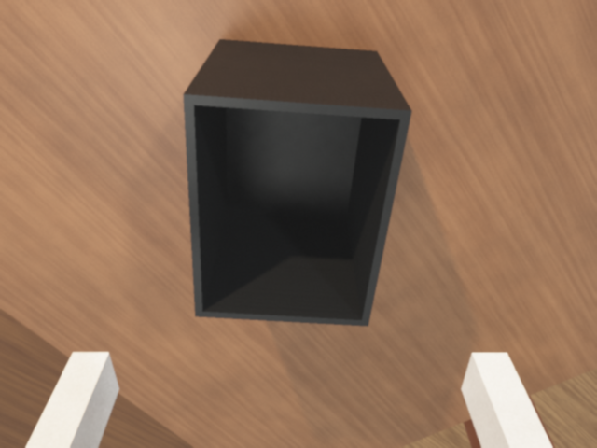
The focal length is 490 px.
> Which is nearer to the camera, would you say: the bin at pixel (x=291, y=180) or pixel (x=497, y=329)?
the bin at pixel (x=291, y=180)
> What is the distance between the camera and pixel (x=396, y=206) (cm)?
27.4 centimetres
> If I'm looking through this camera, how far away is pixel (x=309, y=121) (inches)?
9.6 inches
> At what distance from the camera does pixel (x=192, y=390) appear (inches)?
14.1 inches
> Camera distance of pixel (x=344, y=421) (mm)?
376 millimetres
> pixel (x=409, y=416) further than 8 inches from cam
yes
